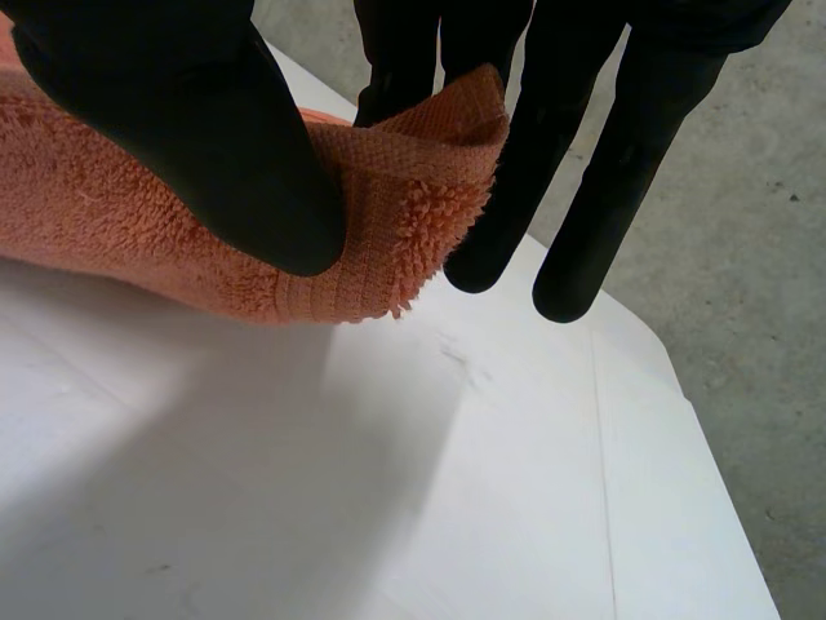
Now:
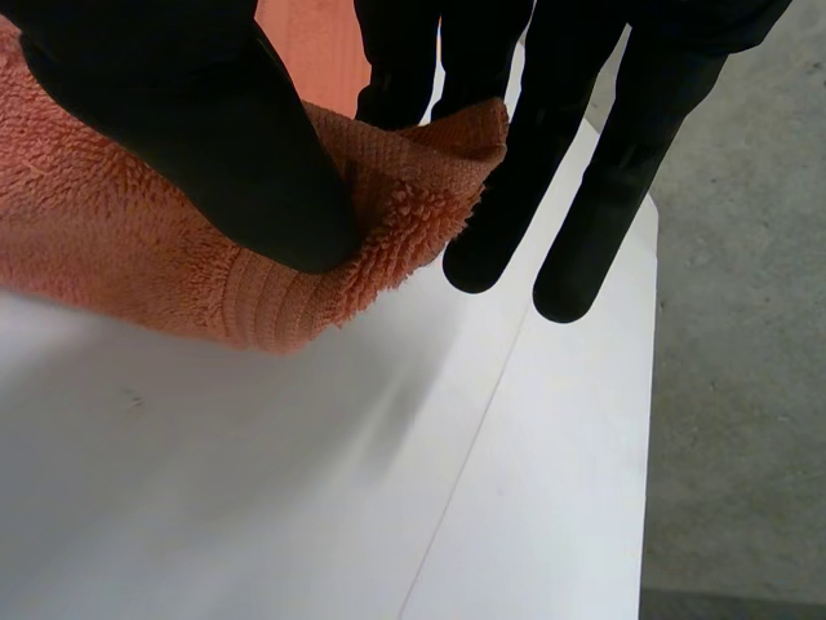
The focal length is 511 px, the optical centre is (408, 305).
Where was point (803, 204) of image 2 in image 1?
[806, 312]
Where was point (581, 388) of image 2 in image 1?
out of view
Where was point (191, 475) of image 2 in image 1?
out of view
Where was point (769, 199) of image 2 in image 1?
[770, 312]
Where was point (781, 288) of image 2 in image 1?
[810, 399]
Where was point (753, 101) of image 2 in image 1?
[726, 224]
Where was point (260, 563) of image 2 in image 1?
out of view
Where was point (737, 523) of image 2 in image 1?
out of view
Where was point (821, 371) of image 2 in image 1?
out of view
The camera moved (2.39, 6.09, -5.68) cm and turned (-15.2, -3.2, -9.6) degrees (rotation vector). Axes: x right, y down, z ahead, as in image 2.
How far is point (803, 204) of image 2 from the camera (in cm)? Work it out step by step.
Same point in image 1: (806, 312)
Lens distortion: small
Corrected for the turn = (806, 312) rotated by (15.2, 3.2, 9.6) degrees = (865, 246)
Shift in x = 865 - 803 = 62 px
Pixels from centre = 865 - 408 = 457 px
Depth = (focal length · move right - pixels from centre · move ahead) / shift = (511 · 2.39 - 457 · (-5.68)) / 62 = (1221.29 - (-2595.76)) / 62 = 3817.05 / 62 = 61.6 cm
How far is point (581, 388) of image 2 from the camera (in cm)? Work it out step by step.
Same point in image 1: out of view, so can't triangulate
Estimated depth ≈ 33.1 cm
